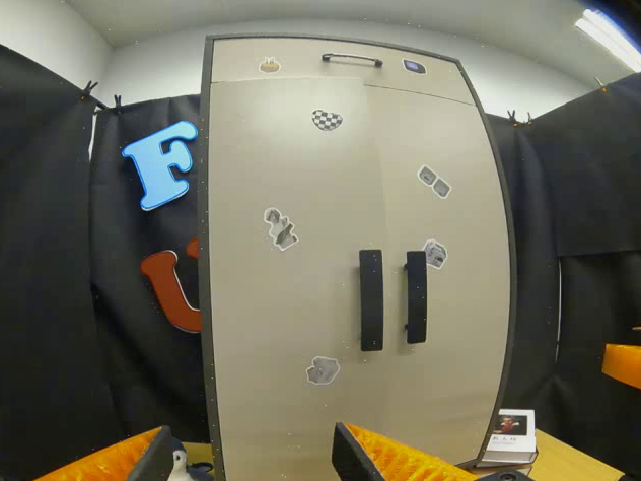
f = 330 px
Which one's nearer, pixel (105,425) or pixel (394,194)?
Answer: Pixel (394,194)
Check whether the distance from the camera to pixel (328,65) is below 250 millimeters.
Answer: No
Depth reading at pixel (259,107) in mm?
Answer: Roughly 465 millimeters
Along the viewing direction, how far away is pixel (172,156) in mm?
Answer: Roughly 1047 millimeters
